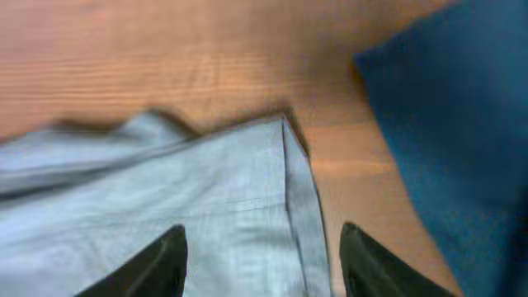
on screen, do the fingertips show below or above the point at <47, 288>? above
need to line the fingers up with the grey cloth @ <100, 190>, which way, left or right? left
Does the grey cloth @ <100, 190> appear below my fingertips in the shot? no
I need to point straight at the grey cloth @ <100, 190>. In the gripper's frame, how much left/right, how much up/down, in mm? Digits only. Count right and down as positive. (-155, 72)
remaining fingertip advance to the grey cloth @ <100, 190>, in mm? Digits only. 142
